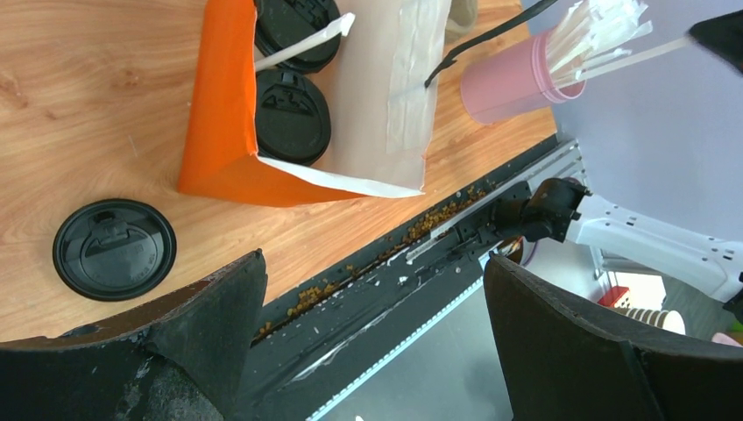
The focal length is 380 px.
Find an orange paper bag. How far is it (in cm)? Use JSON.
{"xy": [370, 164], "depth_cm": 29.0}
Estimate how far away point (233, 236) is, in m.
0.424
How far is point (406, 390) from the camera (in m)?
0.546
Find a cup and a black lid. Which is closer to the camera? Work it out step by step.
Cup: at (506, 88), depth ≈ 56.3 cm
Black lid: at (115, 241), depth ≈ 34.1 cm
Comparison: 34.1 < 56.3
Closer: black lid
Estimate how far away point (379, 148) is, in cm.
27.9
